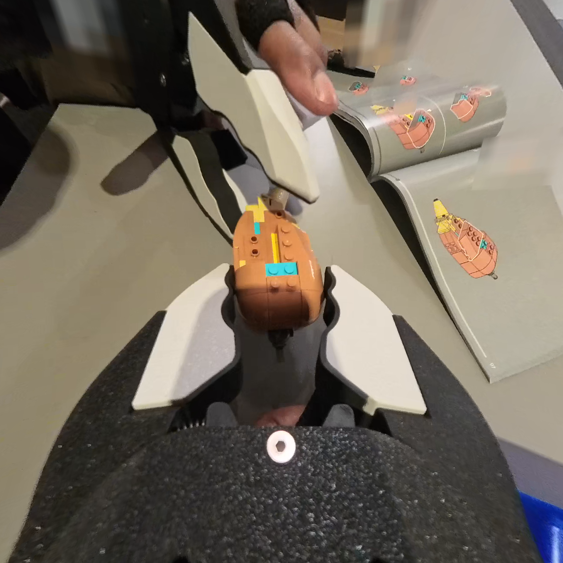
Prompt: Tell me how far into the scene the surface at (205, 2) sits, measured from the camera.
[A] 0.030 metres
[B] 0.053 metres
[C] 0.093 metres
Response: C

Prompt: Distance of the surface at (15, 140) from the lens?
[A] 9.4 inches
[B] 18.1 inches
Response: A

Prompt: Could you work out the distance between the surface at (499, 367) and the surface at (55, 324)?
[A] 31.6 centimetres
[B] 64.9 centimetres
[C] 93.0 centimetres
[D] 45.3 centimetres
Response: A

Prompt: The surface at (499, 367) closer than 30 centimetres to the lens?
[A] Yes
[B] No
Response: A

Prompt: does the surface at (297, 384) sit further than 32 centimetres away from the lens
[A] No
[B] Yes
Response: A

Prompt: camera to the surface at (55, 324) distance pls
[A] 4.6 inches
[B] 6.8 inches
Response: B

